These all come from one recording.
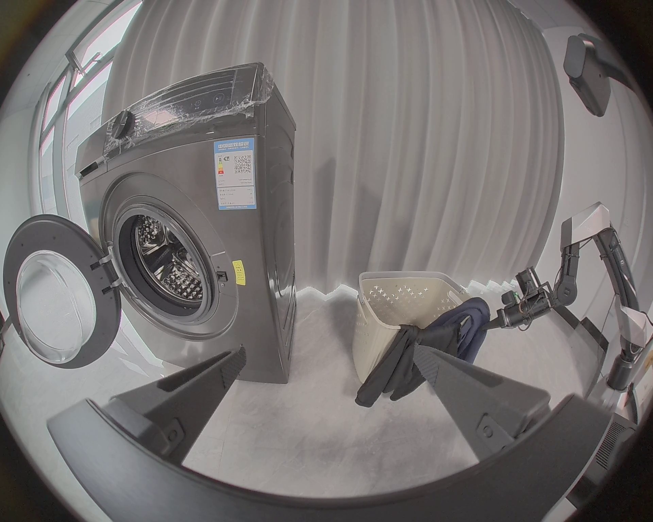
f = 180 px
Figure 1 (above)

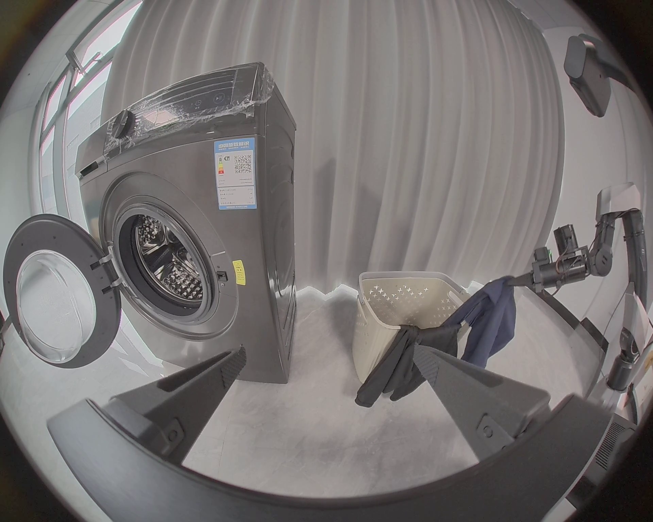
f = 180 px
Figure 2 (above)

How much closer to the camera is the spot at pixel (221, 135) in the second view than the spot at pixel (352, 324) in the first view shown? 63.6 cm
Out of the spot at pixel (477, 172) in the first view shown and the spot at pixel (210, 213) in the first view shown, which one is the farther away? the spot at pixel (477, 172) in the first view shown
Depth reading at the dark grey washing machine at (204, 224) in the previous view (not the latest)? about 27.8 cm
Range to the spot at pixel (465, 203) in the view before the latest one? about 82.3 cm
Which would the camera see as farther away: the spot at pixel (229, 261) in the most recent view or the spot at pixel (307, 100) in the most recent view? the spot at pixel (307, 100) in the most recent view
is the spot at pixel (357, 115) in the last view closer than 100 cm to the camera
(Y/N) Y
